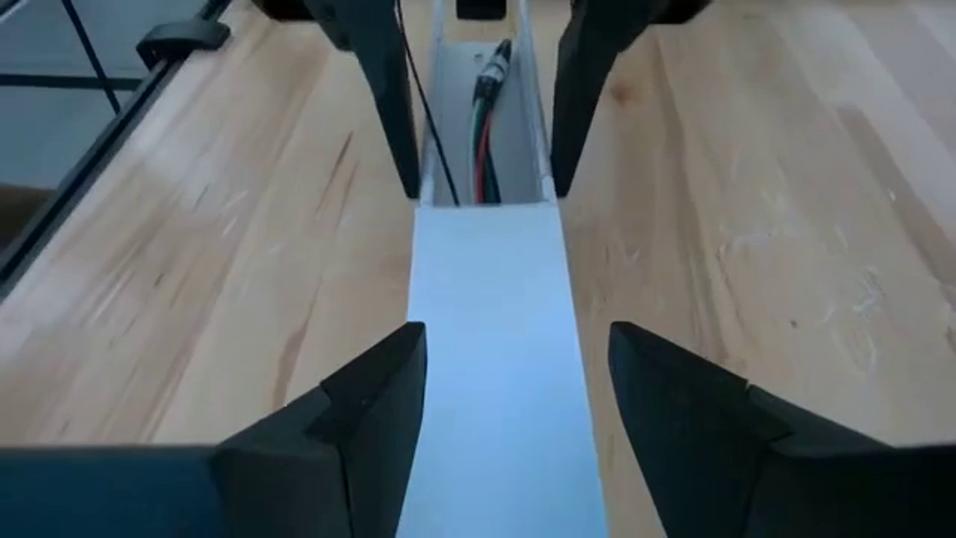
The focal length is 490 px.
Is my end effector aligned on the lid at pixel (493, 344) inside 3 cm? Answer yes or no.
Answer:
yes
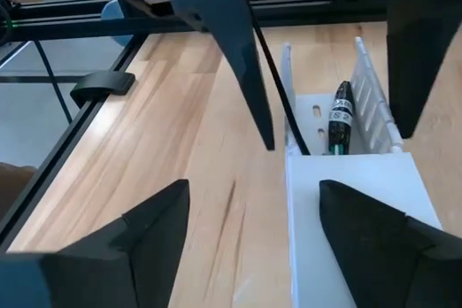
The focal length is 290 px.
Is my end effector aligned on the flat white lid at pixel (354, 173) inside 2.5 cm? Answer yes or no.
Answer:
no
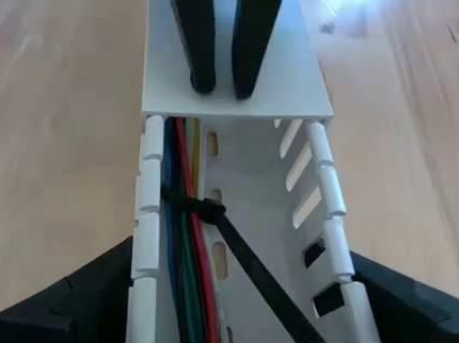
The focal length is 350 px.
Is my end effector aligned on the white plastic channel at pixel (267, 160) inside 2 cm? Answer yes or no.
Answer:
no
